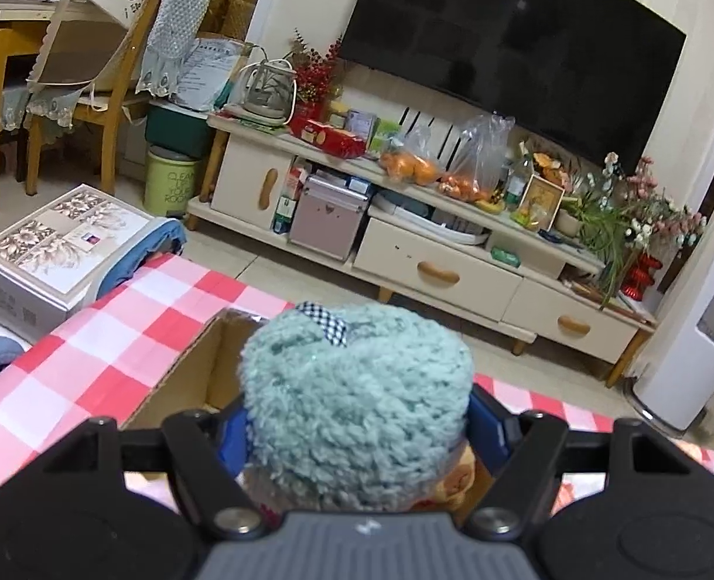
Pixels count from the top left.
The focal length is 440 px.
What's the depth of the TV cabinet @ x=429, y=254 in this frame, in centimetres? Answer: 127.9cm
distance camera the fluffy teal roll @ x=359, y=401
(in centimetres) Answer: 10.3cm
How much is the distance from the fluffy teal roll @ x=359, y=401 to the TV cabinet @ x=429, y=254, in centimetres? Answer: 120.3cm
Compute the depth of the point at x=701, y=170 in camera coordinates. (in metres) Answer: 1.264m
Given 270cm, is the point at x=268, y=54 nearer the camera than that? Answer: yes
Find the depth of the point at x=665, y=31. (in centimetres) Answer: 104.5cm
